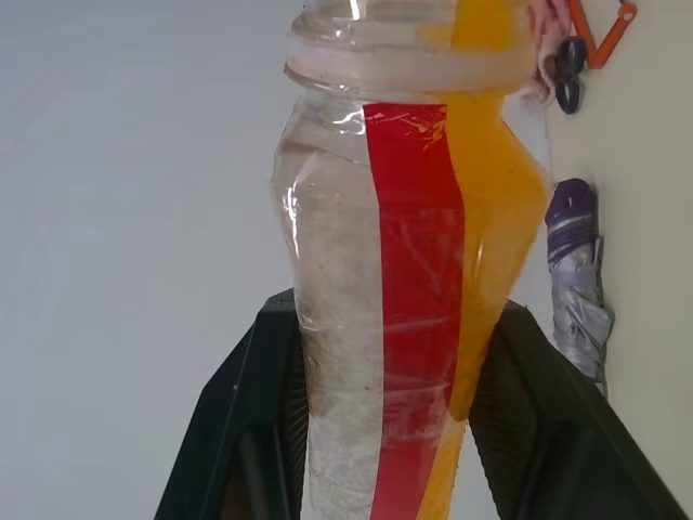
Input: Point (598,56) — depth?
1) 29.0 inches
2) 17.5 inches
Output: 2)
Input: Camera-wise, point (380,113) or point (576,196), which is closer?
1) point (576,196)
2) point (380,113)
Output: 2)
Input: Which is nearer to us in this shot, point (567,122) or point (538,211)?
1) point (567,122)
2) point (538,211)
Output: 2)
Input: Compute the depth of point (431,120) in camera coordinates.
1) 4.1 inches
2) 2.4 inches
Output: 2)
